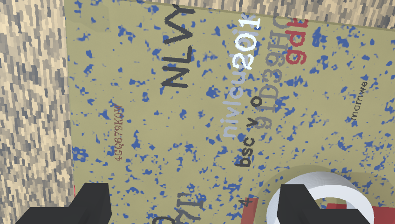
Does the spot at pixel (178, 221) sit beyond the 20 in mark from the camera? True or false?
=> False.
The spot at pixel (78, 155) — depth?
=> 10.3 in.
Give me the range from the camera to the spot at pixel (393, 64).
=> 9.6 in.
In terms of distance to the camera, which is greater: the spot at pixel (172, 204) or the spot at pixel (182, 77)?
=> The spot at pixel (172, 204).
In this picture, how far from the camera is the spot at pixel (327, 162)?
=> 10.8 in.
Give me the range from the camera to the spot at pixel (347, 166).
=> 10.9 in.
